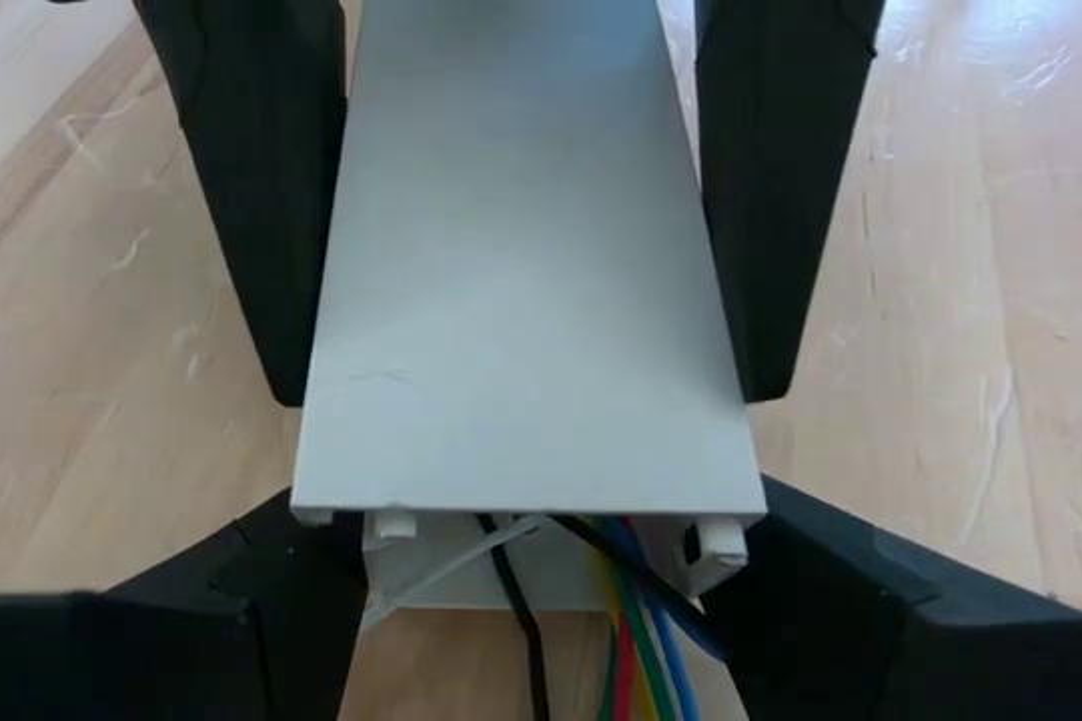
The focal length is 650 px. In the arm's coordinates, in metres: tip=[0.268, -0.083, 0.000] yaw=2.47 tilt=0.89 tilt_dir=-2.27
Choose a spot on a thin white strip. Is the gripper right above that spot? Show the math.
Thin white strip: pixel (441, 571)
Where the gripper would land: (510, 480)
Error right in the image ≈ -0.012 m
Error up in the image ≈ -0.014 m
Image right, in the arm's axes = (cos(yaw), sin(yaw)) = (cos(2.47), sin(2.47)) = (-0.783, 0.622)
Image up, in the arm's axes = (-sin(yaw), cos(yaw)) = (-0.622, -0.783)
Move = error right × image right + error up × image up = -0.012 × (-0.783, 0.622) + (-0.014) × (-0.622, -0.783) = (0.018, 0.003) m
Goal = tip + move = (0.268, -0.083) + (0.018, 0.003) = (0.286, -0.080) m
Length of the move = √(0.018² + 0.003²) = 0.018 m
Lined up (within 0.02 m)? 0.018 < 0.02, so yes
